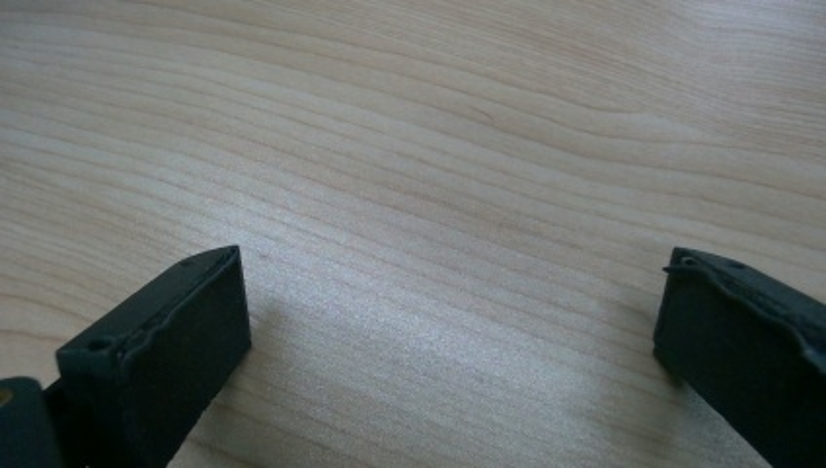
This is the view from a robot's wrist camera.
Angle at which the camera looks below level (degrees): 63
